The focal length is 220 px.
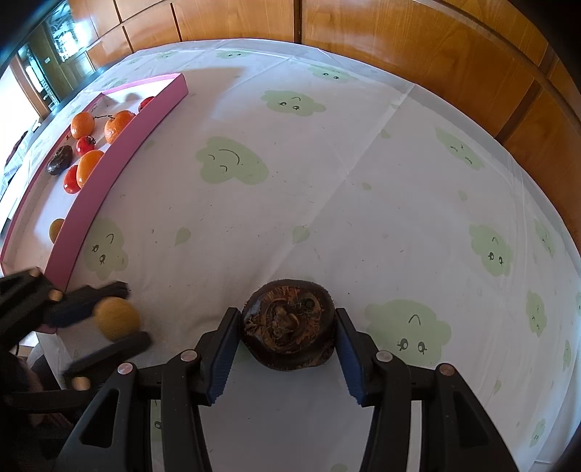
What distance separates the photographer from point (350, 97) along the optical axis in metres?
0.191

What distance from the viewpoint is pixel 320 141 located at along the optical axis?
167 mm

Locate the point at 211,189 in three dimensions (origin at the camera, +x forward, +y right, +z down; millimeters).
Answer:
(151, -54, -46)

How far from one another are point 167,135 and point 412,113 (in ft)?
0.867

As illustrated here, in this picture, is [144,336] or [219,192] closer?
[144,336]

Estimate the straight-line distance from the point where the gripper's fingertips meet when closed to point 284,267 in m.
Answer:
0.029

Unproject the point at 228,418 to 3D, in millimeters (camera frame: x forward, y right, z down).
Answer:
(100, -33, 95)

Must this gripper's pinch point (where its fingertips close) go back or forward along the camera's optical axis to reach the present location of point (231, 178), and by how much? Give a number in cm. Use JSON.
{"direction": "forward", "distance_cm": 2.5}

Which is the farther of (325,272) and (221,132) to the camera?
(221,132)

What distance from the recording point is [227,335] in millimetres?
93

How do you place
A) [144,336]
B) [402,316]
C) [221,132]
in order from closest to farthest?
[144,336] → [402,316] → [221,132]

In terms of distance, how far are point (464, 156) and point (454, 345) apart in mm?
195

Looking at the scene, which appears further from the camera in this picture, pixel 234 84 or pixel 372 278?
pixel 234 84

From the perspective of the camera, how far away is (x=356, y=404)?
103 millimetres

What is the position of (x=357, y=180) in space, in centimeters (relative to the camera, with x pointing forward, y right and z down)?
(15.3, 5.2, -5.4)

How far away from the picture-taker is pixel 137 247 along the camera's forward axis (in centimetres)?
13.5

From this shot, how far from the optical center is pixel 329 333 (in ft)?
0.331

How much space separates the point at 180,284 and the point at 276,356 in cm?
7.5

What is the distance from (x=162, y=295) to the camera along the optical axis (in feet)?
0.409

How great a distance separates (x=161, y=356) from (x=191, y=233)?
0.083 m

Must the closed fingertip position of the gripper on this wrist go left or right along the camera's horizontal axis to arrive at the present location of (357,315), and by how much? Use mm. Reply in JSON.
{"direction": "right", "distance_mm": 40}

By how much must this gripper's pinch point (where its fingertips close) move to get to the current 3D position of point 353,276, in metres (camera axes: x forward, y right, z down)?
(0.001, 0.040, -0.023)

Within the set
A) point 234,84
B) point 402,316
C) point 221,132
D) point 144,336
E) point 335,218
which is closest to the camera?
point 144,336

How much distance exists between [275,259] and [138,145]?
18.0 centimetres

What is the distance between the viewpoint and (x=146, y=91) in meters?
0.193

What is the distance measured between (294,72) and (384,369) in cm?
30.6

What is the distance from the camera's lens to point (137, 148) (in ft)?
0.553
